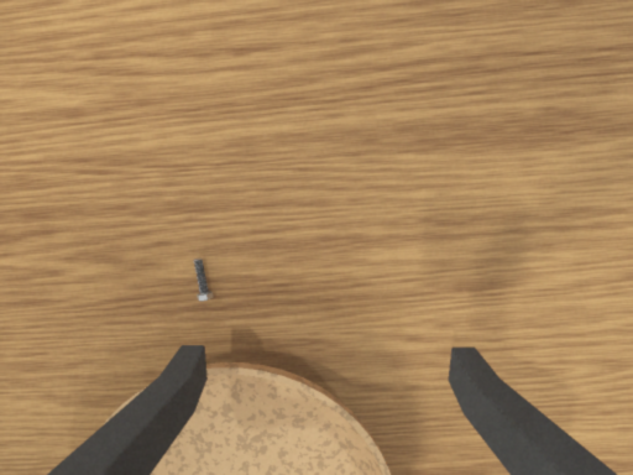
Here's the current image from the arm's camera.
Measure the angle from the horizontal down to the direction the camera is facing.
79 degrees

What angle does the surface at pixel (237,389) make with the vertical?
90 degrees

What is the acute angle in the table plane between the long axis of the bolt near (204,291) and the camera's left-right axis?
82 degrees

